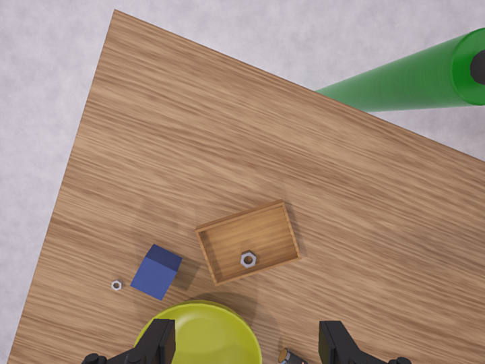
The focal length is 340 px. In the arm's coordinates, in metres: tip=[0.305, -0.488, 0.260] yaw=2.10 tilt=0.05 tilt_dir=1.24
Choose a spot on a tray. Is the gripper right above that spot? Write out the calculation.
Tray: at (245, 234)
Spot straight below the gripper: (240, 192)
Error right in the picture ≈ 0.006 m
Error up in the picture ≈ -0.058 m
Picture right, in the arm's axes = (cos(yaw), sin(yaw)) = (cos(2.10), sin(2.10)) = (-0.505, 0.863)
Picture up, in the arm's axes = (-sin(yaw), cos(yaw)) = (-0.863, -0.505)
Move = error right × picture right + error up × picture up = 0.006 × (-0.505, 0.863) + (-0.058) × (-0.863, -0.505) = (0.047, 0.034) m
New position = tip + move = (0.305, -0.488) + (0.047, 0.034) = (0.352, -0.454) m
Distance to move = √(0.047² + 0.034²) = 0.058 m
Lined up (within 0.02 m)? 0.058 ≥ 0.02, so no
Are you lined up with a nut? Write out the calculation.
Nut: at (249, 263)
Spot straight below the gripper: (240, 192)
Error right in the picture ≈ 0.012 m
Error up in the picture ≈ -0.095 m
Picture right, in the arm's axes = (cos(yaw), sin(yaw)) = (cos(2.10), sin(2.10)) = (-0.505, 0.863)
Picture up, in the arm's axes = (-sin(yaw), cos(yaw)) = (-0.863, -0.505)
Move = error right × picture right + error up × picture up = 0.012 × (-0.505, 0.863) + (-0.095) × (-0.863, -0.505) = (0.076, 0.058) m
New position = tip + move = (0.305, -0.488) + (0.076, 0.058) = (0.381, -0.430) m
Distance to move = √(0.076² + 0.058²) = 0.096 m
Lined up (within 0.02 m)? 0.096 ≥ 0.02, so no
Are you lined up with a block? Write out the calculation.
Block: at (156, 271)
Spot straight below the gripper: (240, 192)
Error right in the picture ≈ -0.104 m
Error up in the picture ≈ -0.090 m
Picture right, in the arm's axes = (cos(yaw), sin(yaw)) = (cos(2.10), sin(2.10)) = (-0.505, 0.863)
Picture up, in the arm's axes = (-sin(yaw), cos(yaw)) = (-0.863, -0.505)
Move = error right × picture right + error up × picture up = -0.104 × (-0.505, 0.863) + (-0.090) × (-0.863, -0.505) = (0.130, -0.044) m
New position = tip + move = (0.305, -0.488) + (0.130, -0.044) = (0.435, -0.532) m
Distance to move = √(0.130² + (-0.044)²) = 0.137 m
Lined up (within 0.02 m)? 0.137 ≥ 0.02, so no
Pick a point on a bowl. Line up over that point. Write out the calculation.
Bowl: at (209, 334)
Spot straight below the gripper: (240, 192)
Error right in the picture ≈ -0.043 m
Error up in the picture ≈ -0.203 m
Picture right, in the arm's axes = (cos(yaw), sin(yaw)) = (cos(2.10), sin(2.10)) = (-0.505, 0.863)
Picture up, in the arm's axes = (-sin(yaw), cos(yaw)) = (-0.863, -0.505)
Move = error right × picture right + error up × picture up = -0.043 × (-0.505, 0.863) + (-0.203) × (-0.863, -0.505) = (0.197, 0.065) m
New position = tip + move = (0.305, -0.488) + (0.197, 0.065) = (0.502, -0.423) m
Distance to move = √(0.197² + 0.065²) = 0.207 m
Already lined up (within 0.02 m)? 0.207 ≥ 0.02, so no
